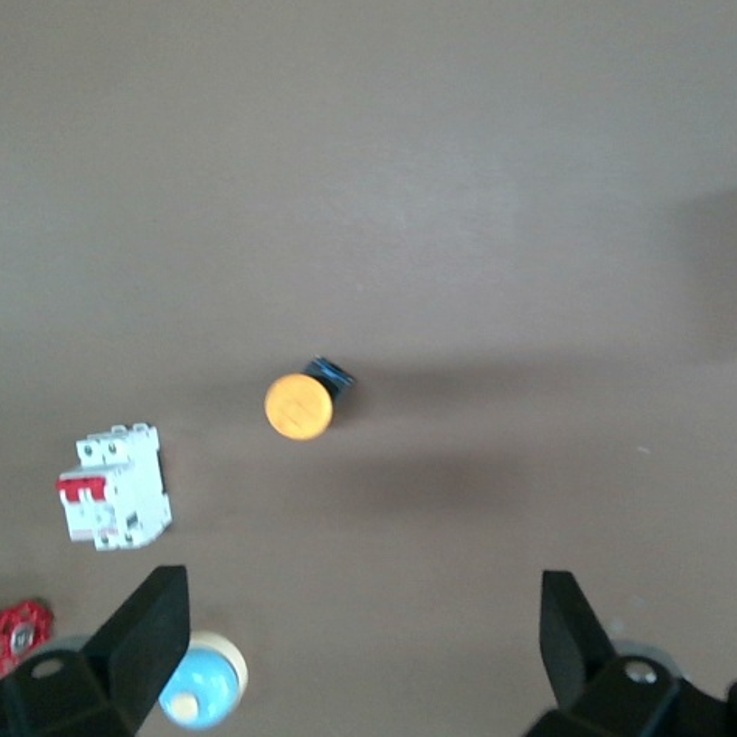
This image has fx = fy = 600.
If the breaker shifted slightly left in the frame, would the horizontal distance between the breaker and the yellow button seen at (298, 402) shrink? Format: JSON
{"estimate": "no"}
If I put my fingers on the right side of the breaker, from the camera's view, are they between the breaker and the yellow button seen at (298, 402)? Format: JSON
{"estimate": "yes"}
